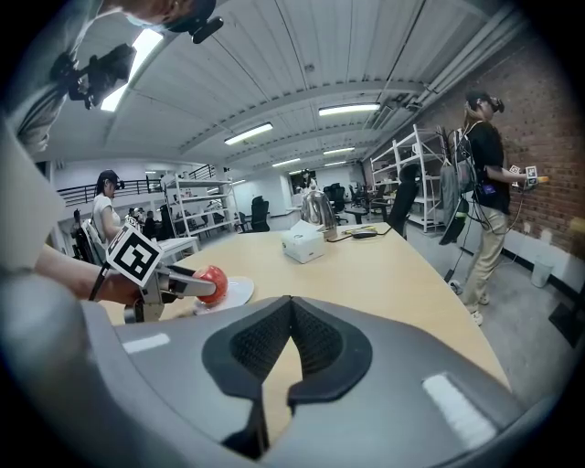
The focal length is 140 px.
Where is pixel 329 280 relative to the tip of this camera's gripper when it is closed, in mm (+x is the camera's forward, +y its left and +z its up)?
(198, -90, -65)

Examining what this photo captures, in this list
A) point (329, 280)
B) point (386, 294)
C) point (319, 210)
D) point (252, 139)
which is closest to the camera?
point (386, 294)

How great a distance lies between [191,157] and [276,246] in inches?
176.06

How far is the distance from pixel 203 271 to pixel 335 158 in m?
5.717

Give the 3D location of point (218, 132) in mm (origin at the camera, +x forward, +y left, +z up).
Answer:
(2396, 1589, 2058)

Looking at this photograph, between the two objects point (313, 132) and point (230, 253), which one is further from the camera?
point (313, 132)

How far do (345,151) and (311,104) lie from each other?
296.9cm

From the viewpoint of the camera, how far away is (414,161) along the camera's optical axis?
2.228m

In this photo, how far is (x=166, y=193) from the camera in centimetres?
253.7

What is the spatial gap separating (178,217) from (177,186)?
0.822 metres

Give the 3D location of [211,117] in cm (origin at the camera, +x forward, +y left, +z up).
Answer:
(204.3, 160.7, 220.1)

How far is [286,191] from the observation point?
5.613 m

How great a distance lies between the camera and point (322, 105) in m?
2.335

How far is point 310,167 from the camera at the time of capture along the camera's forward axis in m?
5.147

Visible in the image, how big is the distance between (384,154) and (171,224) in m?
6.080

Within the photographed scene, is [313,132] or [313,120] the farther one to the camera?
[313,132]

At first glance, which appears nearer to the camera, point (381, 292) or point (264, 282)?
point (381, 292)

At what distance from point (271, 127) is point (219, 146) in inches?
76.72

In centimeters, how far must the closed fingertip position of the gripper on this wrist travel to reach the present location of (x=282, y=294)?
19.7

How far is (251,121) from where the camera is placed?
251.1 cm

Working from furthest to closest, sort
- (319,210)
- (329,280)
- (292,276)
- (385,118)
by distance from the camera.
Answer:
(385,118)
(319,210)
(292,276)
(329,280)

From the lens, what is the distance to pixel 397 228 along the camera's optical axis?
1.088m

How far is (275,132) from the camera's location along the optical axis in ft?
11.137

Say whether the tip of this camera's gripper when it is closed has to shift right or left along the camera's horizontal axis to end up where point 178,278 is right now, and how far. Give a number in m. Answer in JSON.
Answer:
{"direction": "left", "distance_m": 0.187}

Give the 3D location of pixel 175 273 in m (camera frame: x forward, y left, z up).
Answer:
(0.196, 0.208, -0.079)

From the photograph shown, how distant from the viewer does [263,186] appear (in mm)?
5502

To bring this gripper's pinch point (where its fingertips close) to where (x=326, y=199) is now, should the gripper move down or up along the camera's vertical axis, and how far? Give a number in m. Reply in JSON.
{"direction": "up", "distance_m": 0.177}
